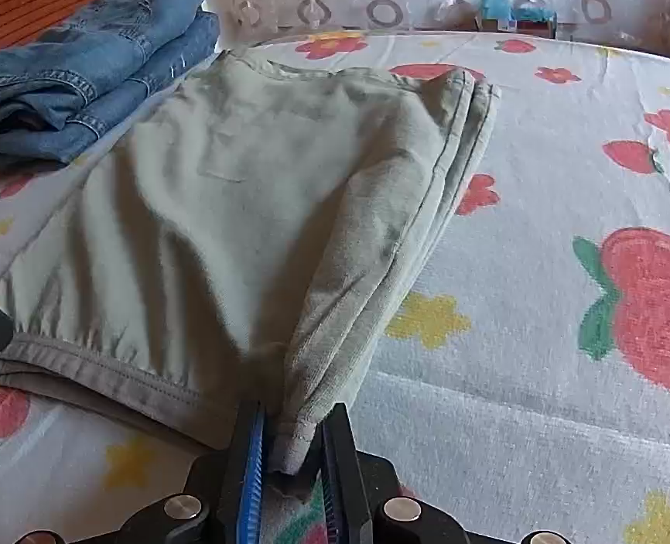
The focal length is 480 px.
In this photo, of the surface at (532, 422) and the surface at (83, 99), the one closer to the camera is the surface at (532, 422).
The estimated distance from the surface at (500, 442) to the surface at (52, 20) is 110.4 cm.
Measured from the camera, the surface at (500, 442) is 13.1 cm away.
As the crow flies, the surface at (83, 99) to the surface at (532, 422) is 35.6 cm.
